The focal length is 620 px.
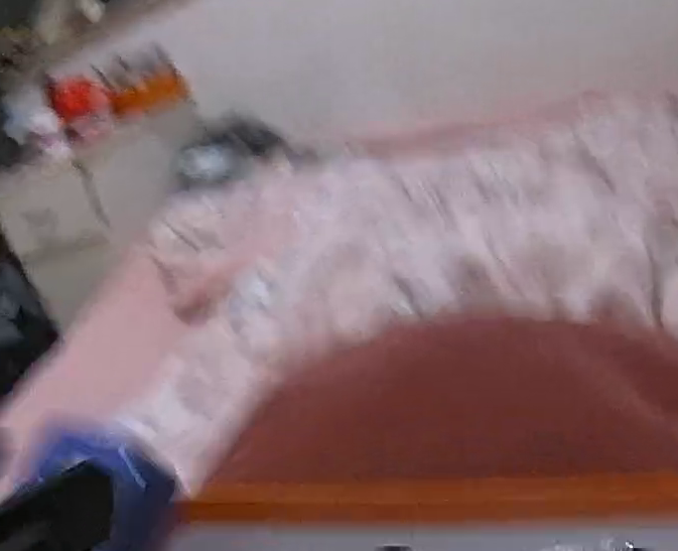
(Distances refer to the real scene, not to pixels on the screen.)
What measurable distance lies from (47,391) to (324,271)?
54.2cm

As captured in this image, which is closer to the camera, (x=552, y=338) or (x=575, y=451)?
(x=575, y=451)

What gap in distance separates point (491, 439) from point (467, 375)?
0.039 metres

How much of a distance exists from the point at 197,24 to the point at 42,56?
0.588 meters

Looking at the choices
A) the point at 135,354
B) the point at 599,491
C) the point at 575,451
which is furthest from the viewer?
the point at 135,354

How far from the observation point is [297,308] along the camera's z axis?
686mm

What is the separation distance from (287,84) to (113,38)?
0.540 m

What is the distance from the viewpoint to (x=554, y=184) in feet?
2.648

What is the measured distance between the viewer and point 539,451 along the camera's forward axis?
0.225 m

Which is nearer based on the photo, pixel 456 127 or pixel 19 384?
pixel 456 127

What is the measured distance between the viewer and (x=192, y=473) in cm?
51.4

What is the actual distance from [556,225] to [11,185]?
1280 mm

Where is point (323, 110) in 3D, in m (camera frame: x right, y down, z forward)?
(-0.049, -0.373, 1.378)

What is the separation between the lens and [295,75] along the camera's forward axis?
135.9 centimetres

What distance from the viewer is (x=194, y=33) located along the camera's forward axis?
1.397 m

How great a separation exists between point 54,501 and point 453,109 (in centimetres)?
125.9

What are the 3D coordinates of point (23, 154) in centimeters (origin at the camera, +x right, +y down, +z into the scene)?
(-89.6, -37.2, 155.8)

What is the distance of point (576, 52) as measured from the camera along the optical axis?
1.108 m

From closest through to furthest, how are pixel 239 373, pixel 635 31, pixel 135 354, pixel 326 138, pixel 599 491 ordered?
1. pixel 599 491
2. pixel 239 373
3. pixel 135 354
4. pixel 635 31
5. pixel 326 138

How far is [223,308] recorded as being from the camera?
733mm

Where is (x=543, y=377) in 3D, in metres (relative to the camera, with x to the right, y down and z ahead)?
(0.088, 0.043, 0.255)

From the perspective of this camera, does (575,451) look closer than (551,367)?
Yes

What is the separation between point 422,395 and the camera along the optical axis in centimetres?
27.1
